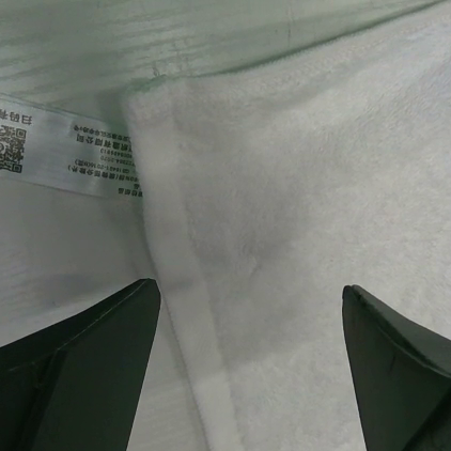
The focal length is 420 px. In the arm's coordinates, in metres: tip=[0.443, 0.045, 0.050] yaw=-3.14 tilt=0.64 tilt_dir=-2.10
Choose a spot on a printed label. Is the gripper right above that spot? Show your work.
Printed label: at (31, 143)
Going straight down, the gripper lands at: (223, 258)
Error right in the image ~ -0.066 m
Error up in the image ~ 0.051 m
Image right, in the arm's axes = (cos(yaw), sin(yaw)) = (cos(-3.14), sin(-3.14)) = (-1.000, -0.002)
Image up, in the arm's axes = (-sin(yaw), cos(yaw)) = (0.002, -1.000)
Move = error right * image right + error up * image up = -0.066 * (-1.000, -0.002) + 0.051 * (0.002, -1.000) = (0.066, -0.051) m
Target = tip + move = (0.443, 0.045) + (0.066, -0.051) = (0.509, -0.006) m
Length of the move = sqrt(0.066**2 + (-0.051)**2) = 0.083 m
Lined up (within 0.02 m)? 0.083 >= 0.02, so no
